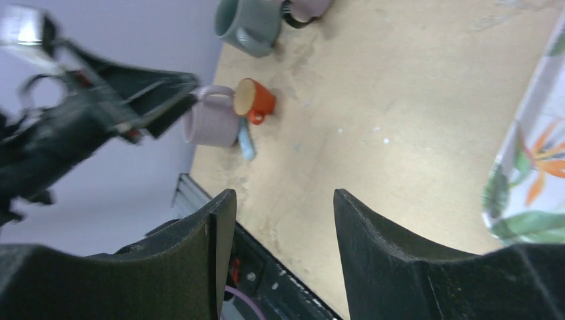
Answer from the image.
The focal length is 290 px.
Input: If this photo were flipped top to bottom, which half would the part of the leaf-print tray seen at <524, 188> appear in, left or right?
1) left 2) right
Output: 2
Input: Viewed upside down, would the handle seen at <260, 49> look higher in the photo than the orange mug?
1) yes 2) no
Output: 2
Input: Which direction, left or right, do you sweep the orange mug to get it farther from the gripper, as the camera sees it?
1) right 2) left
Output: 2
Input: From the camera's perspective, if the gripper moves sideways to knock the handle aside, is the gripper side closest to the handle its right or left?
1) right 2) left
Output: 2
